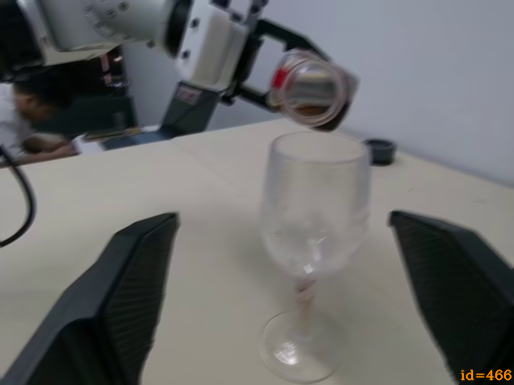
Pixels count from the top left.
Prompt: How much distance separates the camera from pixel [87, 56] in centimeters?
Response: 26.3

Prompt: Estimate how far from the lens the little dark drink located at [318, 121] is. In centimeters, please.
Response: 21.2

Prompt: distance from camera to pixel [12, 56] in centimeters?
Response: 23.8

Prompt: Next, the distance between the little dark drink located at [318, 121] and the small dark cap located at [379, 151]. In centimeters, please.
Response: 44.9

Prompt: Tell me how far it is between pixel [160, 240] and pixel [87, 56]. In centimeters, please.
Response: 24.7

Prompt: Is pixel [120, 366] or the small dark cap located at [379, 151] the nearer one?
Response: pixel [120, 366]

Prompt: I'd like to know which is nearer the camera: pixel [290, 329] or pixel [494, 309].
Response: pixel [494, 309]

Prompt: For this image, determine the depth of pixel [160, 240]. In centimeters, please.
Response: 8.6

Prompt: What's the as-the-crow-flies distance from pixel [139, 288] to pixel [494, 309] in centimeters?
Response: 7.3

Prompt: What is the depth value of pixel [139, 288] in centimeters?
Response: 7.1

